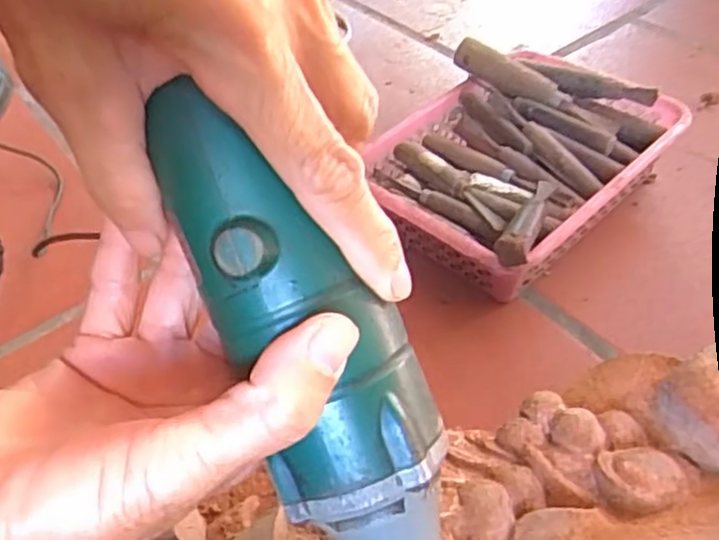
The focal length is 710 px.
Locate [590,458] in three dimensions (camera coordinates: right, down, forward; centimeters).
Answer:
(9.9, 8.1, 30.3)

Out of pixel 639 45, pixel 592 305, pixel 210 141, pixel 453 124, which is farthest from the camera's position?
pixel 639 45

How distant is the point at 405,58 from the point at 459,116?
11.56 inches

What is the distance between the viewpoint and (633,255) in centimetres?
71.8

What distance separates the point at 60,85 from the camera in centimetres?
17.2

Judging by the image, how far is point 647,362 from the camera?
13.76 inches

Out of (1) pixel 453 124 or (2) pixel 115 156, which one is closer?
(2) pixel 115 156

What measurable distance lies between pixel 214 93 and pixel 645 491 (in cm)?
23.6

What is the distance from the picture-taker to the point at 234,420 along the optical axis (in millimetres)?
174

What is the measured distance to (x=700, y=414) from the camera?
30.3 cm

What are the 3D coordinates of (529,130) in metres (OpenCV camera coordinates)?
(0.179, -0.147, 0.742)

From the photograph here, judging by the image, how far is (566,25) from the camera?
106.8cm

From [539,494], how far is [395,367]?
0.429ft

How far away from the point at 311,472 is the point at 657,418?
19.5cm

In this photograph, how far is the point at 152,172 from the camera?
193 mm

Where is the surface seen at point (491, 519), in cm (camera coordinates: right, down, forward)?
(5.1, 9.7, 27.4)

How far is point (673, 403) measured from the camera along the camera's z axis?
0.313m

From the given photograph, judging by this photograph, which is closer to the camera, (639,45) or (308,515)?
(308,515)

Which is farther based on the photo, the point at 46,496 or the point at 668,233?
the point at 668,233

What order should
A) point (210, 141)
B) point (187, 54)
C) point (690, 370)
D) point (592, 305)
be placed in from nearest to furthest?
point (187, 54) → point (210, 141) → point (690, 370) → point (592, 305)

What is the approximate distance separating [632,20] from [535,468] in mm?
944

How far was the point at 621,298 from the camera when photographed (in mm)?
681

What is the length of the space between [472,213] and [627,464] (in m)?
0.401
